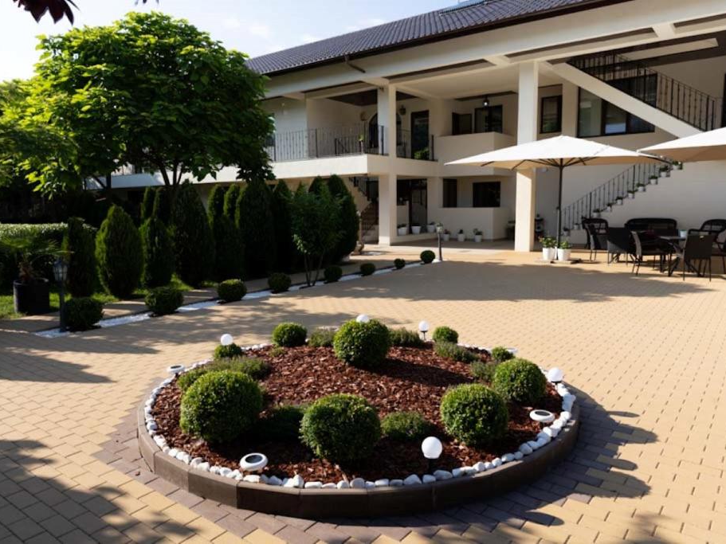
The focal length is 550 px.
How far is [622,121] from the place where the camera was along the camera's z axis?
2009 centimetres

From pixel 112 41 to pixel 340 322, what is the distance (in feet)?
27.7

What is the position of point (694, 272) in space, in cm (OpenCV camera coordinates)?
(792, 0, 1305)

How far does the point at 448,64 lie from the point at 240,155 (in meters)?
8.58

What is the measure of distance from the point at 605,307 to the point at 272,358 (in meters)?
6.37

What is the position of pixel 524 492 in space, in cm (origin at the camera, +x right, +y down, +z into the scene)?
(104, 142, 352)

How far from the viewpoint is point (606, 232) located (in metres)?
15.6

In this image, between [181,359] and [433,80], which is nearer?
[181,359]

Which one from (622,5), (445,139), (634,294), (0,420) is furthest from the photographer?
(445,139)

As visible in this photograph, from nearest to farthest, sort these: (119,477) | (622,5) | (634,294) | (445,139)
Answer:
(119,477)
(634,294)
(622,5)
(445,139)

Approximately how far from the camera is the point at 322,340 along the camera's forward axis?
6000mm

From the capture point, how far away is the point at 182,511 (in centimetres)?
332

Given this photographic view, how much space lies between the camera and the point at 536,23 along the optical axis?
1636 centimetres

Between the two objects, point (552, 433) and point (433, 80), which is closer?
point (552, 433)

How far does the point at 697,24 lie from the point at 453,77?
7.78m

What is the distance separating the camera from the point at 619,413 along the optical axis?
479 centimetres

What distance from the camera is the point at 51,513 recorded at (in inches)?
131

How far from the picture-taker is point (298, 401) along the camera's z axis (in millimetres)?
4551

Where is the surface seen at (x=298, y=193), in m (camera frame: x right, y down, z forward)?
(-1.45, -1.77, 12.36)

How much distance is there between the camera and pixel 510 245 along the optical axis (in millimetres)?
20643

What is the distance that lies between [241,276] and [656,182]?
13.2 metres

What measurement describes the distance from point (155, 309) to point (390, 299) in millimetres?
4308

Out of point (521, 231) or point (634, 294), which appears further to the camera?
point (521, 231)
